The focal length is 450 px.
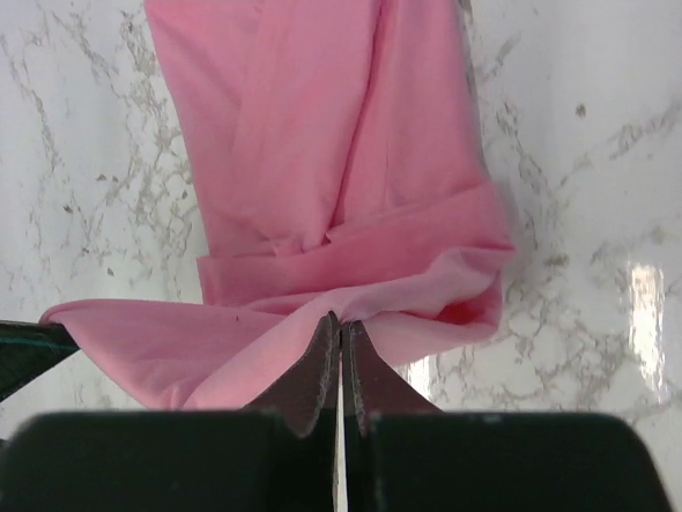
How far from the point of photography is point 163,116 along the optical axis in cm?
39.4

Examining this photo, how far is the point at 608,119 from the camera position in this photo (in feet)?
0.783

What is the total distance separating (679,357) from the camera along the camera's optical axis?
0.231 metres

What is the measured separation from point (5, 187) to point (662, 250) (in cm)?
63.2

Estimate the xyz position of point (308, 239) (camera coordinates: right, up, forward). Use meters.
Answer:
(-0.022, 0.011, 0.308)

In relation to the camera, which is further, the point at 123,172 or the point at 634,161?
the point at 123,172

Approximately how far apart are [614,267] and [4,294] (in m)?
0.632

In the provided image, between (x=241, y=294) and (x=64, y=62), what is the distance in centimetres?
31.9

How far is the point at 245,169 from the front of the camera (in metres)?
0.337

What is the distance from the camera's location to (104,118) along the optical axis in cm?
43.2

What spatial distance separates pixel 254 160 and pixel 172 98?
0.107 meters

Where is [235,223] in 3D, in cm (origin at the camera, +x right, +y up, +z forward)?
(-8.0, 2.4, 34.5)

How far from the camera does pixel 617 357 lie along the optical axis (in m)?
0.244

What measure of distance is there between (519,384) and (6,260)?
57.3 cm

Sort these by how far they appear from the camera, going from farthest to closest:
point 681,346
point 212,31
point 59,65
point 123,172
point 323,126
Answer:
point 59,65, point 123,172, point 212,31, point 323,126, point 681,346

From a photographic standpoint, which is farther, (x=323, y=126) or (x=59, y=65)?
(x=59, y=65)

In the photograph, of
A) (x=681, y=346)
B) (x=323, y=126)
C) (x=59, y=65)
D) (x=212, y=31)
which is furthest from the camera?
(x=59, y=65)

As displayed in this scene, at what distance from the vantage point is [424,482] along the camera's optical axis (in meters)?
0.031

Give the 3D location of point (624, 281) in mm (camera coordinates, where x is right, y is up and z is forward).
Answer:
(154, -14, 240)

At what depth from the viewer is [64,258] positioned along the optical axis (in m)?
0.479

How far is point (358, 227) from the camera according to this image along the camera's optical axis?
29.4 cm

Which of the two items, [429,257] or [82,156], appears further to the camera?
[82,156]

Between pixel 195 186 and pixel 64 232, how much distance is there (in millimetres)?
212
